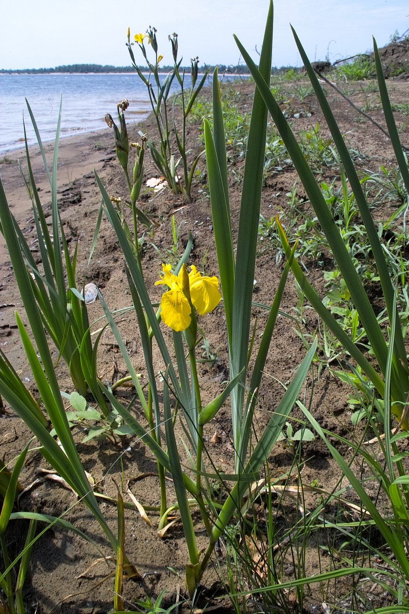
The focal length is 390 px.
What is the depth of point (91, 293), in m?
1.91
